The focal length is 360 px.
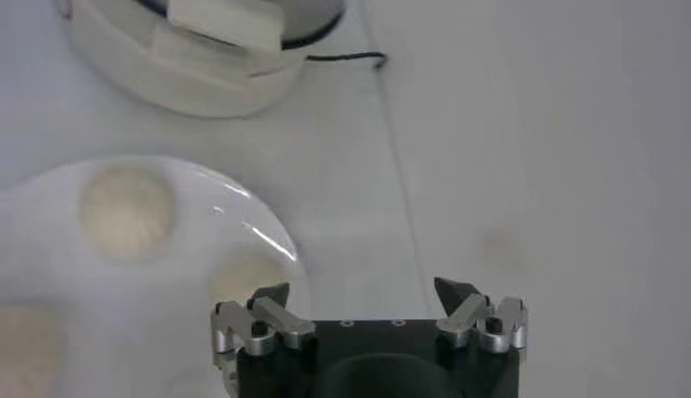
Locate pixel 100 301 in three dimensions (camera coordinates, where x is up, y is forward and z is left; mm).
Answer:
(-86, 317, 223)

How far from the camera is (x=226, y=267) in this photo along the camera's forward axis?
0.38m

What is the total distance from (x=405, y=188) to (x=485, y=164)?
0.14 m

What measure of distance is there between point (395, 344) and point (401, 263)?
377 millimetres

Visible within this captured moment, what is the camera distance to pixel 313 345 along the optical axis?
0.493 feet

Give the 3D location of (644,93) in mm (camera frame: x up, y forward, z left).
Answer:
(100, 315, -265)

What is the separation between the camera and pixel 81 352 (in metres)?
0.30

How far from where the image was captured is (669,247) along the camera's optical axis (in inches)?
12.02

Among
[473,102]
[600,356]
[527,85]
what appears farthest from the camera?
[473,102]

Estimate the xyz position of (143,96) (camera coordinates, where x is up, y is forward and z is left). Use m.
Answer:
(0.119, 0.386, 0.224)

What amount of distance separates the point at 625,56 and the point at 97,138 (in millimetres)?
520

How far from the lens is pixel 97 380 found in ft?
0.98

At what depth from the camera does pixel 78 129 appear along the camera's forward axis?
356 mm

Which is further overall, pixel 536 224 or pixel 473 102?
pixel 473 102

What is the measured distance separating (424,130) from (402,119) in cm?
5.4

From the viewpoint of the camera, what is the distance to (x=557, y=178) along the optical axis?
37.8cm

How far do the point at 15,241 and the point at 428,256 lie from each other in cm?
46.2

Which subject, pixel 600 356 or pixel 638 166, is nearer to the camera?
pixel 638 166

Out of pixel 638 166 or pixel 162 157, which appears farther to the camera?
pixel 162 157

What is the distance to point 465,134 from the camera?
470 millimetres

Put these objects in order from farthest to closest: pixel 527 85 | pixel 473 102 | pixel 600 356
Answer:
pixel 473 102
pixel 527 85
pixel 600 356

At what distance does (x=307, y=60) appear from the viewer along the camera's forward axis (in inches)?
21.83

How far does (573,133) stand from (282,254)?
337mm
